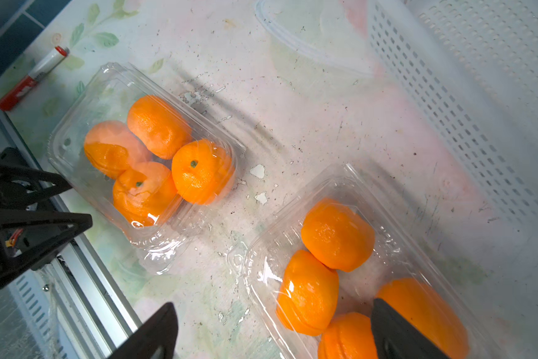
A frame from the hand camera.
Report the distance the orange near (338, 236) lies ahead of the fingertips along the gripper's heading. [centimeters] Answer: 9.3cm from the fingertips.
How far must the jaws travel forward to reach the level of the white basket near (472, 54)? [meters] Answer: Estimated 0.257m.
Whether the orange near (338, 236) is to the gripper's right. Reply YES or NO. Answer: YES
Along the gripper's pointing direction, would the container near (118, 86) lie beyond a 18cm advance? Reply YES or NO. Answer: YES
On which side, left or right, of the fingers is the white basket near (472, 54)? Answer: Looks like right.
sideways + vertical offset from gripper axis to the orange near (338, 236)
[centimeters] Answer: It's 6.5cm right and 3.5cm down.
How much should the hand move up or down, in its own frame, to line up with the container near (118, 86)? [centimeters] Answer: The gripper should go 7.5cm up.
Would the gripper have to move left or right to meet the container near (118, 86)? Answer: Pretty sure it's left.
